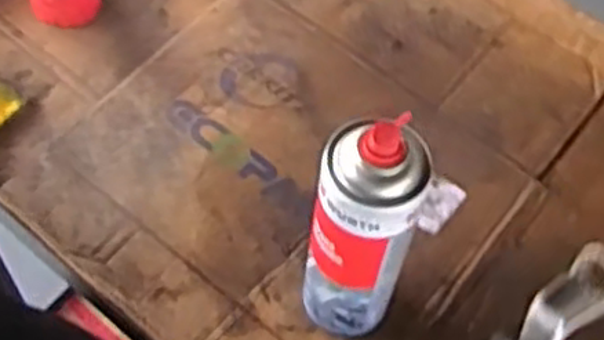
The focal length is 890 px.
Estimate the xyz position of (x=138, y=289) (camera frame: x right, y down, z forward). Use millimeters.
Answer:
(-129, 94, 695)

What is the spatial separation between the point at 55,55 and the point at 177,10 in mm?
122

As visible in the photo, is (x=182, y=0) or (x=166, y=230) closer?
(x=166, y=230)

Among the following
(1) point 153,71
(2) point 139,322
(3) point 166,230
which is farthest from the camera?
(1) point 153,71

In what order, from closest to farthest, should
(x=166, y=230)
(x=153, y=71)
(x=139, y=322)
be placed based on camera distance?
(x=139, y=322)
(x=166, y=230)
(x=153, y=71)

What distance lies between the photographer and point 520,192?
2.459 ft

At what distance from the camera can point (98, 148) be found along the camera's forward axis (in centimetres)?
74.6

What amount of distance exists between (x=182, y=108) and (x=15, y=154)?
0.149 metres

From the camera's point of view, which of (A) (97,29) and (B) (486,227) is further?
(A) (97,29)

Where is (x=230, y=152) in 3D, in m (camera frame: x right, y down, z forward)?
(-0.061, -0.015, 0.753)

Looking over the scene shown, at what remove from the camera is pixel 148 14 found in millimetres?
827

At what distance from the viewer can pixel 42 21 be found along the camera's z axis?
0.812 metres

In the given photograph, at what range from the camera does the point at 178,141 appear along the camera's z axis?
755 millimetres

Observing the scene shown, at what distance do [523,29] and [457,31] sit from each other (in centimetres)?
5.9

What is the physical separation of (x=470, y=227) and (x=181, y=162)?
0.805 ft

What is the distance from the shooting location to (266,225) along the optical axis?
28.46 inches

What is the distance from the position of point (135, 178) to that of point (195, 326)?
137 millimetres

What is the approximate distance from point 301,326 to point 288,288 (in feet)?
0.107

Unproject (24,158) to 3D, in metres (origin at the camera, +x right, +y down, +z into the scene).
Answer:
(-0.237, -0.010, 0.743)

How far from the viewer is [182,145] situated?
29.63 inches

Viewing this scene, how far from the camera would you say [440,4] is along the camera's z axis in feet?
2.735

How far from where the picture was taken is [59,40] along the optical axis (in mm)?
819

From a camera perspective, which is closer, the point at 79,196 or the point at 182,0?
the point at 79,196
